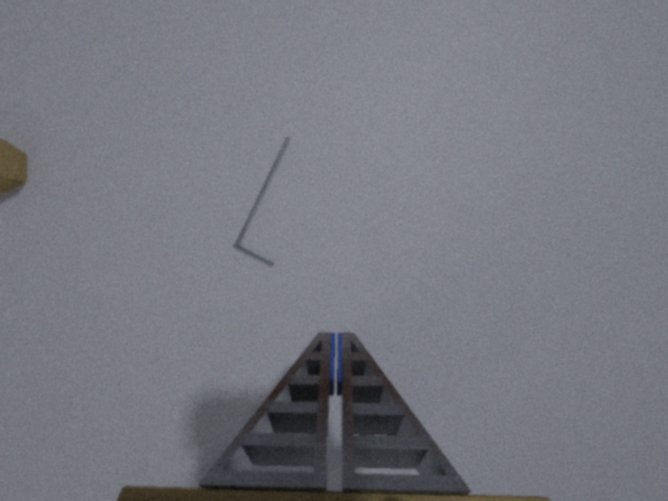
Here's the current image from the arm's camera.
If I'm looking through this camera, how far away is the surface at (394,316), in centimeters? Number only.
=> 20.7
What is the direct line distance between the hex key located at (256,205) and the surface at (637,98), in centimeters? Number only.
=> 26.1
Estimate the distance that separates the surface at (235,78) and the surface at (394,316). In centimeters, please. Number only.
=> 19.5
